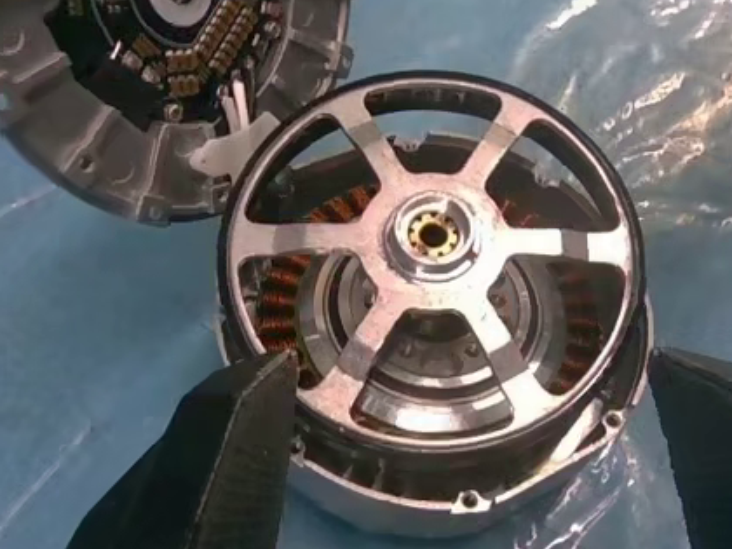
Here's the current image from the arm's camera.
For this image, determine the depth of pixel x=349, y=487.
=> 12.0 cm
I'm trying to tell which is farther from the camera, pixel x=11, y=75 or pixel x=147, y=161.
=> pixel x=147, y=161
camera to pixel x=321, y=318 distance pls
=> 13.3 cm
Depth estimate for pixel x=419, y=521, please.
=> 12.8 cm
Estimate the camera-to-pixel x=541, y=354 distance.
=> 12.9 cm
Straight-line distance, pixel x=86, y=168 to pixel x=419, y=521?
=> 8.9 cm
